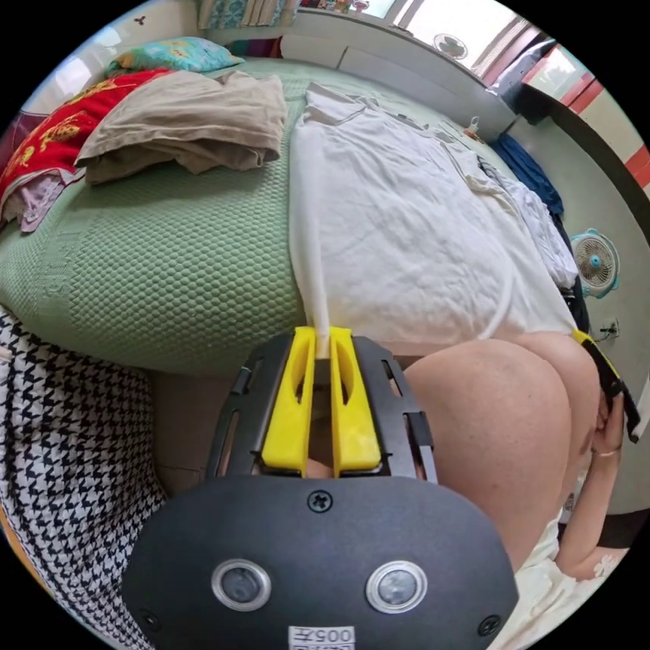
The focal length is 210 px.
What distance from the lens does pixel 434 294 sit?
0.237 meters

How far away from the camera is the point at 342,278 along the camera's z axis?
0.211 metres

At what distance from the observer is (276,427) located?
0.227ft

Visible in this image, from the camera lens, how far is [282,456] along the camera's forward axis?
0.197ft

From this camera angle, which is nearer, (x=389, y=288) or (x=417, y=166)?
(x=389, y=288)

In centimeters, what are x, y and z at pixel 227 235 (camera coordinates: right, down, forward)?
(-9.8, -9.3, 19.4)

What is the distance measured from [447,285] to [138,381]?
72.3cm

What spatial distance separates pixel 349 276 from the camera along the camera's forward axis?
213mm

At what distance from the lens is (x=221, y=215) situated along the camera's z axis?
7.80 inches

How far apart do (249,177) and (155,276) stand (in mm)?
164

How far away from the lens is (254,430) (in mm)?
66

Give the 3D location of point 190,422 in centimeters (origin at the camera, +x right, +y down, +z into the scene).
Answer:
(-42.0, 29.5, 53.7)

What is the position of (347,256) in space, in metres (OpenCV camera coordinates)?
(0.024, -0.073, 0.218)

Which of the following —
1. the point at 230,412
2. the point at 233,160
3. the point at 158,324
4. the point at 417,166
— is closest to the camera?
the point at 230,412

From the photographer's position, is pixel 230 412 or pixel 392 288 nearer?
pixel 230 412

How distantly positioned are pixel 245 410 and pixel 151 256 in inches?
7.88

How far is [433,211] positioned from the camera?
28.2 centimetres

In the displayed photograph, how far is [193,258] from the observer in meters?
0.179

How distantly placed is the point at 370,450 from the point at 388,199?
0.298m

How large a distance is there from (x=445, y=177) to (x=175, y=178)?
1.661ft

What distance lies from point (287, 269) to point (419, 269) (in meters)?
0.157

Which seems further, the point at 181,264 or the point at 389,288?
the point at 389,288

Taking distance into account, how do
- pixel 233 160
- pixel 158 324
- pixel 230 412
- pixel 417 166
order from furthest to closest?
1. pixel 417 166
2. pixel 233 160
3. pixel 158 324
4. pixel 230 412
